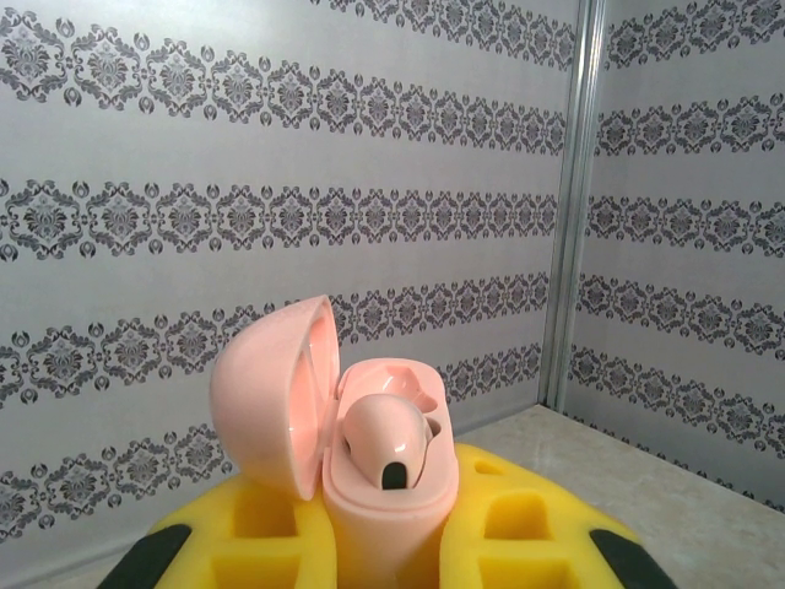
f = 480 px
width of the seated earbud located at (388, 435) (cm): 1.2
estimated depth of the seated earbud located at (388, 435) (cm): 6.7
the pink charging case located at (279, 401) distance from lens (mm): 62
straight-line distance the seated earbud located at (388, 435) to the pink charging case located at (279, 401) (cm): 1.6
